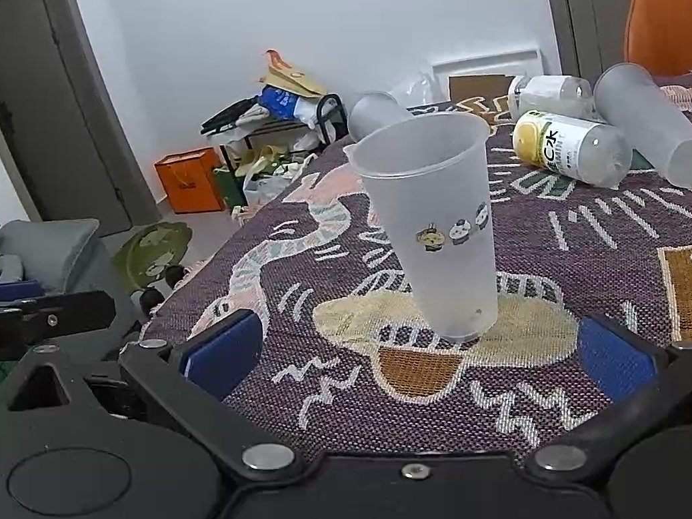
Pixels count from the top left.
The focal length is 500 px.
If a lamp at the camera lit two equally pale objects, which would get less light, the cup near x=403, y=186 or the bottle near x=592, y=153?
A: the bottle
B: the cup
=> A
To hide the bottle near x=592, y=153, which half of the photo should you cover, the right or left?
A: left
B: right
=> B
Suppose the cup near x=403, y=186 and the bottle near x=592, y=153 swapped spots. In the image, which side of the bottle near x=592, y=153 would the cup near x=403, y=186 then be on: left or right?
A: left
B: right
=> B
